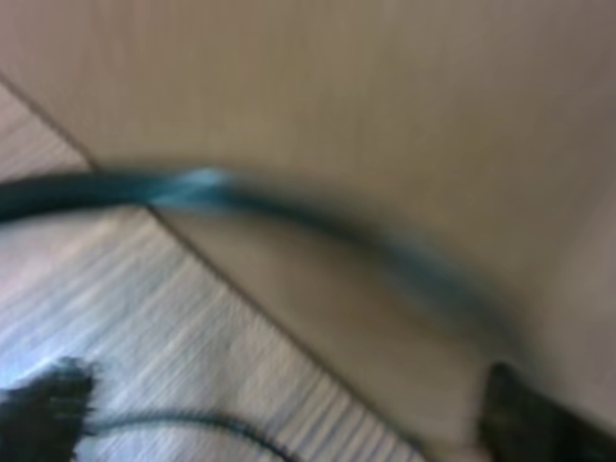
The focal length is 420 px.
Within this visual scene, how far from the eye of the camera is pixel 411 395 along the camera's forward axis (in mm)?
213

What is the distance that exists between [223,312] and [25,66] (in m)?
0.183

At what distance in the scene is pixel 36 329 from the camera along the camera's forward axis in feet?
0.630

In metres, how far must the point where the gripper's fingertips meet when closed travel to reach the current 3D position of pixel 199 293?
0.133

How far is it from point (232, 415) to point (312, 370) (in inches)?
1.77

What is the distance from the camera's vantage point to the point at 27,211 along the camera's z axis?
21.2 centimetres

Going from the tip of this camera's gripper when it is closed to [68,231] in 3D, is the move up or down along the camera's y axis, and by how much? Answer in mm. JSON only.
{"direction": "up", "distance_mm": 34}

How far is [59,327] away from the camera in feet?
0.639

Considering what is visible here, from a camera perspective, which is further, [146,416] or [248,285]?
[248,285]

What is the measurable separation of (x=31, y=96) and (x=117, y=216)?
0.092 meters

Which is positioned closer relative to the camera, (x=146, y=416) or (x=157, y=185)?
(x=146, y=416)

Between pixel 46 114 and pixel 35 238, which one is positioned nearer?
pixel 35 238

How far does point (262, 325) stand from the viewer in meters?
0.218

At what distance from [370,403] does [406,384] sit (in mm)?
21

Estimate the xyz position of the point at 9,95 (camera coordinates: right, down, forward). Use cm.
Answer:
(-17.4, -7.9, 23.4)

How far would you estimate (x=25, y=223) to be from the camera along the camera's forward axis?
0.686ft

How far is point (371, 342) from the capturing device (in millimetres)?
211

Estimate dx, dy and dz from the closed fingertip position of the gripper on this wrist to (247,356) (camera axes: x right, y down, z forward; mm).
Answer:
(-27, 29, 115)

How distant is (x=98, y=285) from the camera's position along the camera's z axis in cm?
20.6

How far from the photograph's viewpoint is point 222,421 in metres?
0.196

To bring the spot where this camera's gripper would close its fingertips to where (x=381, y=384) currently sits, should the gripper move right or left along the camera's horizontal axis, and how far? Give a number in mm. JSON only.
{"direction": "right", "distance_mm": 41}

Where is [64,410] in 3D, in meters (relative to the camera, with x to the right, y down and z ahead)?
(-0.042, 0.031, 0.069)

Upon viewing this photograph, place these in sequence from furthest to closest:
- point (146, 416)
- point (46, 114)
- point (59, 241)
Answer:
point (46, 114)
point (59, 241)
point (146, 416)

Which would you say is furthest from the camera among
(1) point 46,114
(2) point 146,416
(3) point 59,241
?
(1) point 46,114

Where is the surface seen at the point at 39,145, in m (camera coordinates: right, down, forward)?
(-0.151, -0.048, 0.226)

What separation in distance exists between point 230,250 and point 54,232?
0.091 meters

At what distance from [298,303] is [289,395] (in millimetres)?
46
